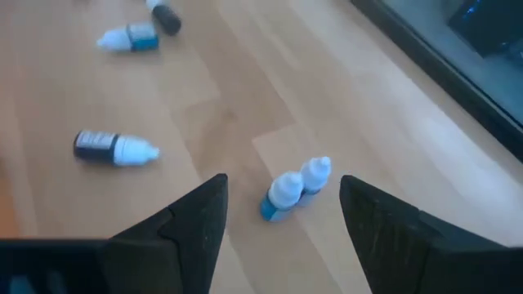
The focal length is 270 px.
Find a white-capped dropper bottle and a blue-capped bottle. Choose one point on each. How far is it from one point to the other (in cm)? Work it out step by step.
White-capped dropper bottle: pixel (316, 168), depth ≈ 16.7 cm
Blue-capped bottle: pixel (282, 196), depth ≈ 15.7 cm
Difference across the image ≈ 2.7 cm
Depth difference = 16.7 - 15.7 = 1.0 cm
Distance = √(difference across the image² + depth difference²) = √(2.7² + 1.0²) = 2.9 cm
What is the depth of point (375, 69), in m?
0.296
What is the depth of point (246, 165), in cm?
19.7
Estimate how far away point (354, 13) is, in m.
0.354
